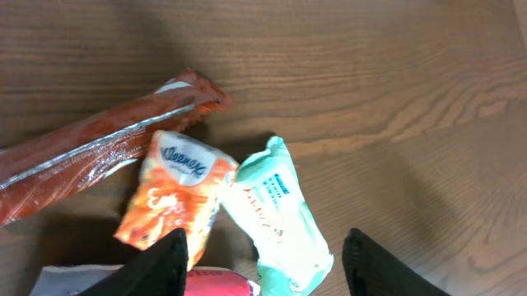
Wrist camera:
If the mint-green pack tows the crinkled red packet at x=55, y=164 behind it, which way is the pair heading in the image, left or right?
right

A lid slides in horizontally and hides the mint-green pack only after hiding the crinkled red packet at x=55, y=164. From which side of the image does it enter: right or left?
left

